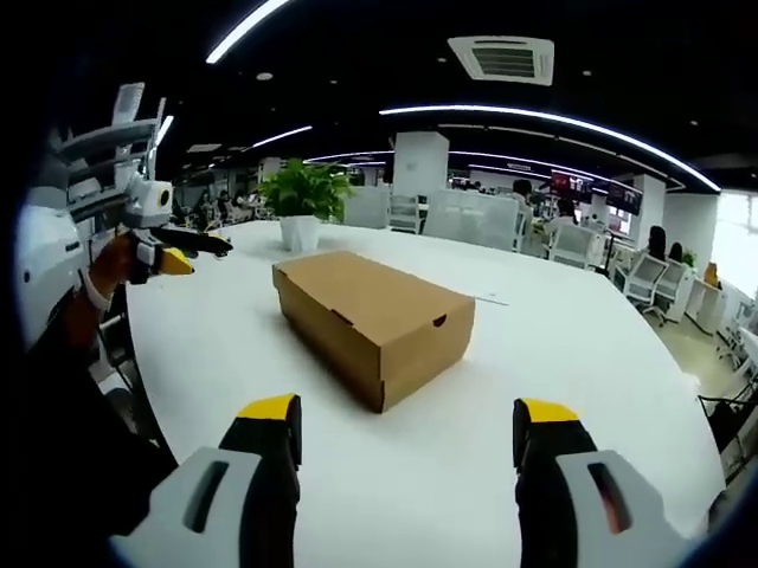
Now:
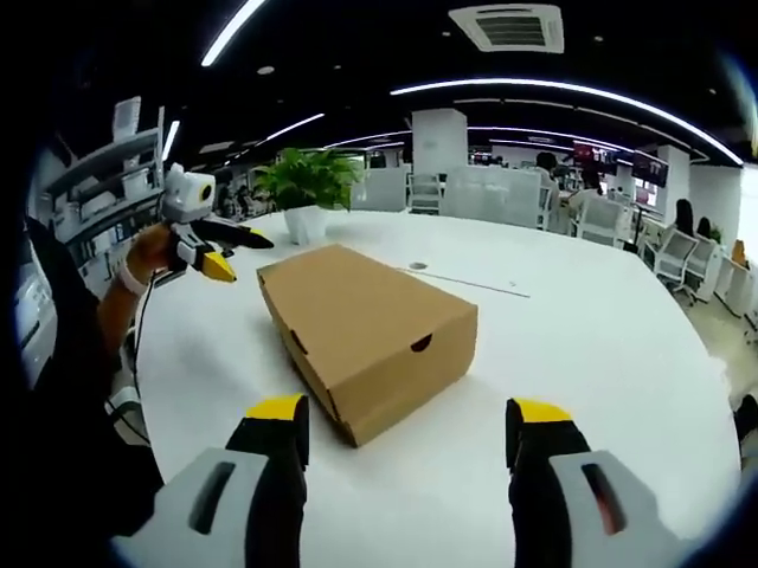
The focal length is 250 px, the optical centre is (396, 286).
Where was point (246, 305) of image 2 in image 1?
[254, 299]
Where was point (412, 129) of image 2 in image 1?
[395, 150]
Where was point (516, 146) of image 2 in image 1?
[495, 172]
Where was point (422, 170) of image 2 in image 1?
[401, 191]
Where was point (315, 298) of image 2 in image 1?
[342, 289]
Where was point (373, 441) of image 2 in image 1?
[392, 410]
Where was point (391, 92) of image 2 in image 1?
[380, 112]
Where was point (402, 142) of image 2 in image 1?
[383, 162]
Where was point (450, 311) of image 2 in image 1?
[454, 302]
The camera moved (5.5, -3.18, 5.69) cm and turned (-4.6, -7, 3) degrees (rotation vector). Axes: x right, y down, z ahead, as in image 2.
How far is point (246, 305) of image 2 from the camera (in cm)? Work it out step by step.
Same point in image 1: (254, 299)
Lens distortion: too large to triangulate
Estimated depth ~ 43.5 cm
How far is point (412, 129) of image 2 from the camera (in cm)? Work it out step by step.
Same point in image 1: (395, 150)
Lens distortion: too large to triangulate
Estimated depth ~ 469.3 cm
